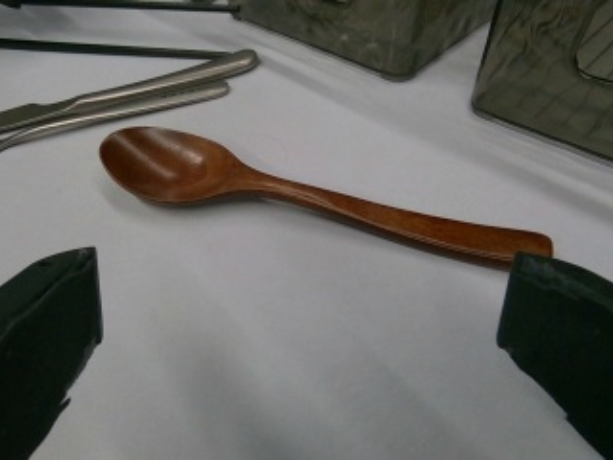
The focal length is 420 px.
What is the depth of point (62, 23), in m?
0.328
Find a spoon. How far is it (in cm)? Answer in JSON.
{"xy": [171, 167], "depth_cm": 17.9}
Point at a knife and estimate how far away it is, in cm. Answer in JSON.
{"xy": [240, 62], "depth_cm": 23.9}
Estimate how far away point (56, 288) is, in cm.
6.8
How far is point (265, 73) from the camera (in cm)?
23.5
